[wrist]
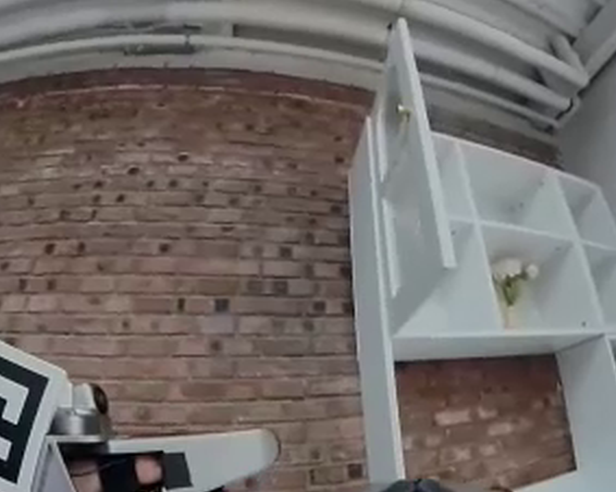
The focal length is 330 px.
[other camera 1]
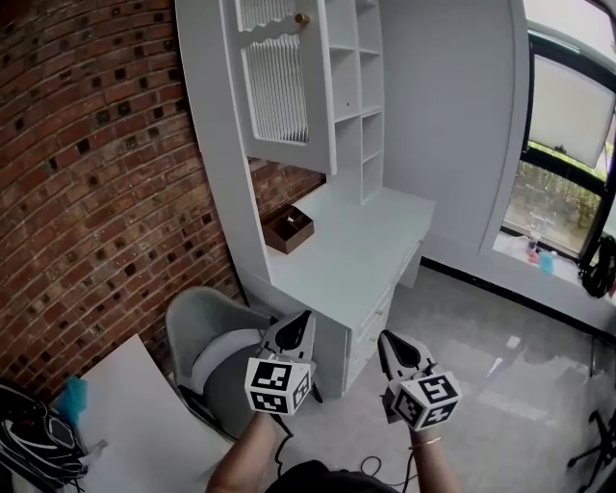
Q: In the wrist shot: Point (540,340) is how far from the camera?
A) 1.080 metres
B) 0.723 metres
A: B
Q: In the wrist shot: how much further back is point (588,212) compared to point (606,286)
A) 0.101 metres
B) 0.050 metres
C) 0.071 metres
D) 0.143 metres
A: D
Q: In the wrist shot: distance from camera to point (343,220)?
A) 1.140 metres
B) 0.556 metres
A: A
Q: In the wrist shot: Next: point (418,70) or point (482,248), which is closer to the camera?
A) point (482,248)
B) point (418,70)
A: A
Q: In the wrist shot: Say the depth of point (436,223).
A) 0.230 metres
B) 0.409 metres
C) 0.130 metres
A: B
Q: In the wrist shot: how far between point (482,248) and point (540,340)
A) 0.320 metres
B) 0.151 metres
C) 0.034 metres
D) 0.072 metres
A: A
